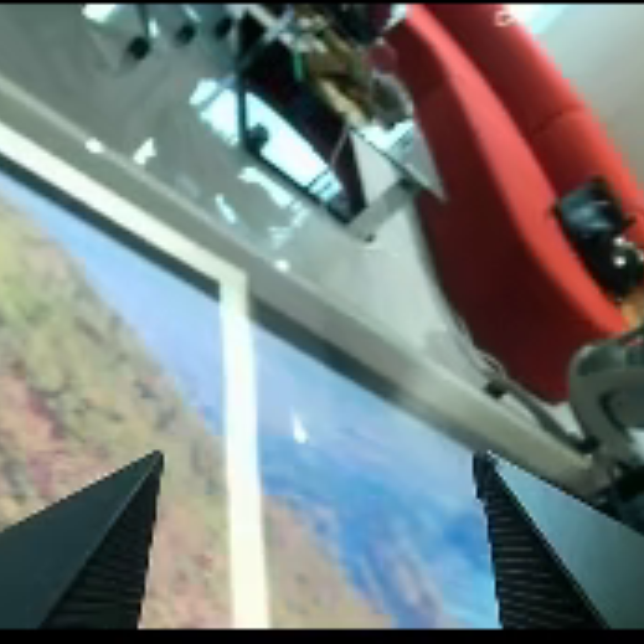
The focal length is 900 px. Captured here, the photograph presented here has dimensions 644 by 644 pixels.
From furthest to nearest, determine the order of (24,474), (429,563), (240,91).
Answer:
(240,91) → (429,563) → (24,474)

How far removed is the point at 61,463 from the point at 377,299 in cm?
285.9

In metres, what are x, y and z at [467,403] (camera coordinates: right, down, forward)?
(0.176, 0.100, 1.091)

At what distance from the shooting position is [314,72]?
3.267m

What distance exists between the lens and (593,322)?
4045mm

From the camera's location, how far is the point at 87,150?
78.7 cm

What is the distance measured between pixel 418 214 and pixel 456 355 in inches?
40.13

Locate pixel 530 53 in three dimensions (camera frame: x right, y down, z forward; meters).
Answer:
(1.259, -1.622, 5.454)

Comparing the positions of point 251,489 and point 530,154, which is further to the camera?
point 530,154

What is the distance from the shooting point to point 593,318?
405.3cm

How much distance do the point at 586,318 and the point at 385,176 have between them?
1139 millimetres

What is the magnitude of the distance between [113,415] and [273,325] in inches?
10.75

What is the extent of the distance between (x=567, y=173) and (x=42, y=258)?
4.836 metres

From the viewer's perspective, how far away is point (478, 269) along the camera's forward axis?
4.101 metres

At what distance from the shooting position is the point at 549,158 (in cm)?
524.8

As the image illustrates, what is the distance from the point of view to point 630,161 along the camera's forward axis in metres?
5.302

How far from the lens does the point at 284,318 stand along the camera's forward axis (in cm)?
88.3

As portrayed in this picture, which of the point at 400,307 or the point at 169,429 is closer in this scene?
the point at 169,429

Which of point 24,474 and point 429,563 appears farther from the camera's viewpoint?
point 429,563

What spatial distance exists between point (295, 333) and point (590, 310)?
3.408 meters

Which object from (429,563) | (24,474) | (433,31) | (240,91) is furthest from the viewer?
(433,31)

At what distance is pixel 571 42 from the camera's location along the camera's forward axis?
5.640 metres

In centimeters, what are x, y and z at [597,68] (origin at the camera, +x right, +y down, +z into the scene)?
(168.2, -154.9, 552.5)
